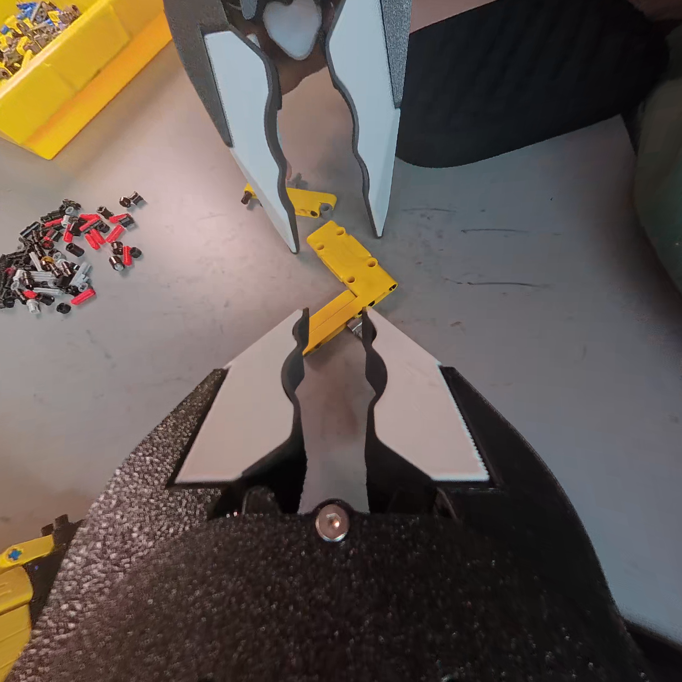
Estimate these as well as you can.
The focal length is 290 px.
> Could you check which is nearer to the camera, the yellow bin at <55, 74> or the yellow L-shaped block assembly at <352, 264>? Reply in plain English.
Between the yellow L-shaped block assembly at <352, 264> and the yellow bin at <55, 74>, the nearer to the camera turns out to be the yellow L-shaped block assembly.
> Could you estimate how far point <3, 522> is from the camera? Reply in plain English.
Point <3, 522> sits 0.164 m from the camera.
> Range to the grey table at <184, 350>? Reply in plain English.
The grey table at <184, 350> is at a depth of 0.183 m.
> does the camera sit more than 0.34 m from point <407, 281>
no
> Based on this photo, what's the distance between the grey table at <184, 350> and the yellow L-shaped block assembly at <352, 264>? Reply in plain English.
From the grey table at <184, 350> to the yellow L-shaped block assembly at <352, 264> it is 0.120 m.
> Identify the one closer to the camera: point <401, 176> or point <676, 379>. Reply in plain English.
Of point <401, 176> and point <676, 379>, nearest the camera position is point <676, 379>.
